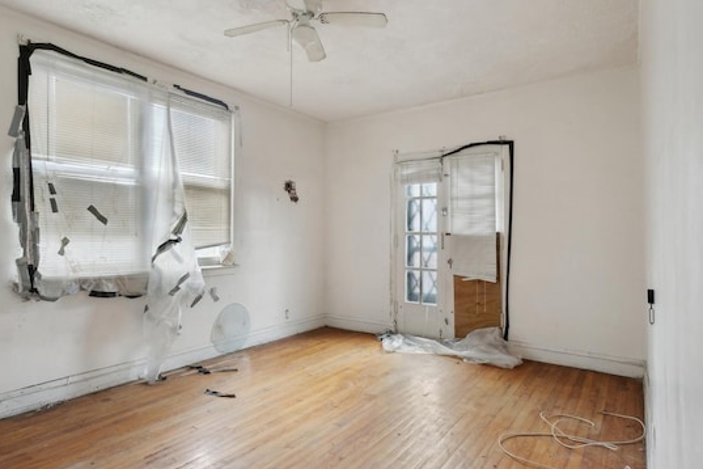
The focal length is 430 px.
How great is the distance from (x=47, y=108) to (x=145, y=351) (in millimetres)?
2123

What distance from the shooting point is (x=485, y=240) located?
15.4 ft

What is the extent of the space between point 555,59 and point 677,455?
3.62 meters

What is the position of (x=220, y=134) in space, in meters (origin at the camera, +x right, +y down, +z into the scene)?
(-1.37, -1.05, 4.37)

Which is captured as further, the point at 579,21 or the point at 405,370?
the point at 405,370

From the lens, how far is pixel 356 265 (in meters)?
5.68

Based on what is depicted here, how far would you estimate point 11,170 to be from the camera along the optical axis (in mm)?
2854

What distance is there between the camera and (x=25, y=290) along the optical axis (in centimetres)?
290

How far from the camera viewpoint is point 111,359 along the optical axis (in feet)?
11.4

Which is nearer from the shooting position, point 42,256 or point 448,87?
point 42,256

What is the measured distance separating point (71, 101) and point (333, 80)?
2333 millimetres

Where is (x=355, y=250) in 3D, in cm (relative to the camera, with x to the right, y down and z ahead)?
(4, 22, 569)

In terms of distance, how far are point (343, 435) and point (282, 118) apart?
3.72 metres

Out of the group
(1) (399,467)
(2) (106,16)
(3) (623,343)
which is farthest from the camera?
(3) (623,343)

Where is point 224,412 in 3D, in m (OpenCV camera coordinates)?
(-0.92, 1.28, 3.07)

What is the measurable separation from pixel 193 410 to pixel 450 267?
3099mm

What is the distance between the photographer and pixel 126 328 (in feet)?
11.7

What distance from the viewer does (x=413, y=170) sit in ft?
17.2

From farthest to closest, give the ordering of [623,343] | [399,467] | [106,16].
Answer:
[623,343], [106,16], [399,467]

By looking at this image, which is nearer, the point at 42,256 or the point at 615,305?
the point at 42,256

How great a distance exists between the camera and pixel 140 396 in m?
3.31

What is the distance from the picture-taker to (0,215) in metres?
2.81

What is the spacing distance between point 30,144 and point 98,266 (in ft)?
3.34
